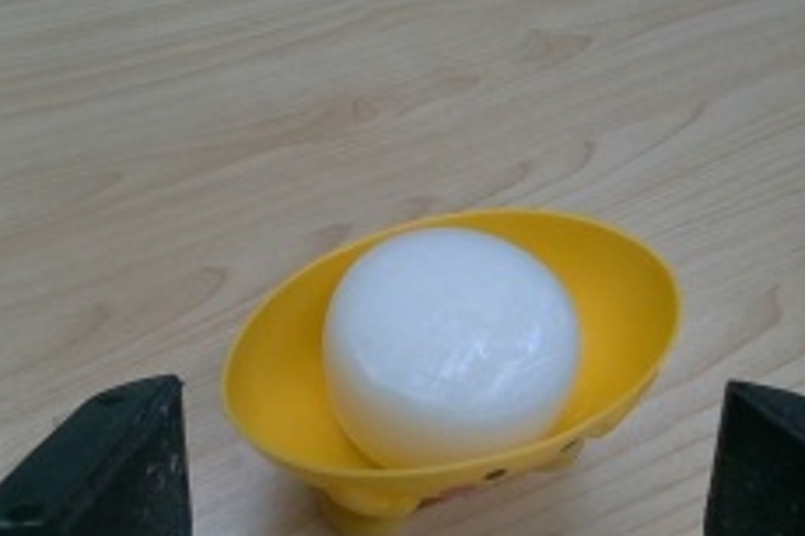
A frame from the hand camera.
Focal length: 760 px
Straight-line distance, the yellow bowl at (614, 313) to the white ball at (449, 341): 0.064 m.
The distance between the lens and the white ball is 0.182 m.
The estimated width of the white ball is 0.063 m.
